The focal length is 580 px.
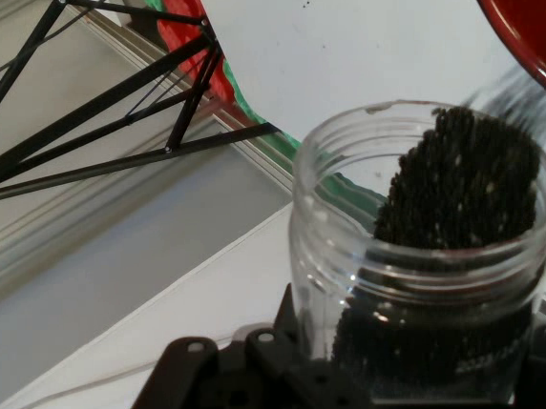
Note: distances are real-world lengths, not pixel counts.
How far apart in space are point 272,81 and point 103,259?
500 millimetres

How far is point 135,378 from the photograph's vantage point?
786mm

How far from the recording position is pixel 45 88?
160.3cm

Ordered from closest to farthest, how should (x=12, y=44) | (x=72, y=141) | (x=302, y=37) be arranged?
1. (x=302, y=37)
2. (x=72, y=141)
3. (x=12, y=44)

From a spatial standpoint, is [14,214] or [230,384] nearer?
[230,384]

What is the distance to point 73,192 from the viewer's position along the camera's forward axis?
41.67 inches

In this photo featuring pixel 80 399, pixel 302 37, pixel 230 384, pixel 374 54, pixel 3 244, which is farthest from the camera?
pixel 3 244

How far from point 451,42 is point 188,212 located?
72.8 centimetres

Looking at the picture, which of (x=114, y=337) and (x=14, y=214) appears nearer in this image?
(x=114, y=337)

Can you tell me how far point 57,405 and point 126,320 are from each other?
14.5cm

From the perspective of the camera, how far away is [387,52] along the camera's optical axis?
418 millimetres

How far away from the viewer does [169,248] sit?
96.3 centimetres

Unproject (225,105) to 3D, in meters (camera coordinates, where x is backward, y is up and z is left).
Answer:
(-1.098, 0.189, 0.090)

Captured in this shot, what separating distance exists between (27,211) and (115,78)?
593 millimetres

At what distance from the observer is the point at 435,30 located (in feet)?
1.165

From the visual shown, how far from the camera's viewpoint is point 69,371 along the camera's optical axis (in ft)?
2.708

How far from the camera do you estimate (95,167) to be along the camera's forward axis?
0.776 metres

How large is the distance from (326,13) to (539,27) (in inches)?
10.38

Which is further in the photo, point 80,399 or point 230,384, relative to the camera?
point 80,399

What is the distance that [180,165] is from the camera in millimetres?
1116

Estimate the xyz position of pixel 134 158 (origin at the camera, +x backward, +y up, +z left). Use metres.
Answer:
(-0.785, 0.062, 0.188)

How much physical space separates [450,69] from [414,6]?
45mm

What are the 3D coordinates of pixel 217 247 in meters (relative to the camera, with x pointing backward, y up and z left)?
(-0.929, -0.069, 0.090)
